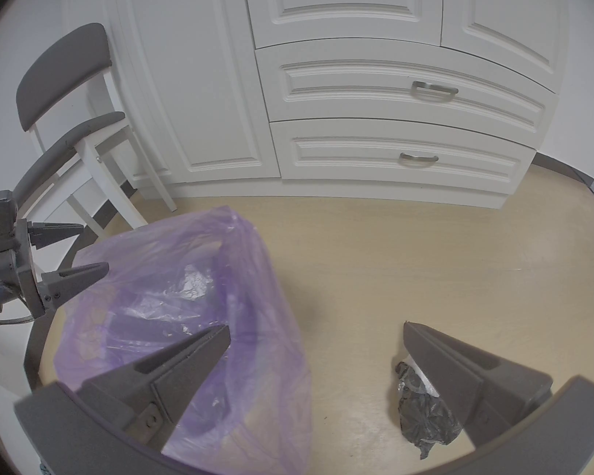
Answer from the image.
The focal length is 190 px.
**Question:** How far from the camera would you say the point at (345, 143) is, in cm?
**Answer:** 45.1 cm

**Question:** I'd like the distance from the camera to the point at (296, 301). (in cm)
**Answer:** 41.1 cm

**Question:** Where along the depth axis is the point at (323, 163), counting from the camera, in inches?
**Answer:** 20.2 in

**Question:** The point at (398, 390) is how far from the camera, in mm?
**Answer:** 243 mm

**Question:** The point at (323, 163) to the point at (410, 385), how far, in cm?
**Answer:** 54.5 cm

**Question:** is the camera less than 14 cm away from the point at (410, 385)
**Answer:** no

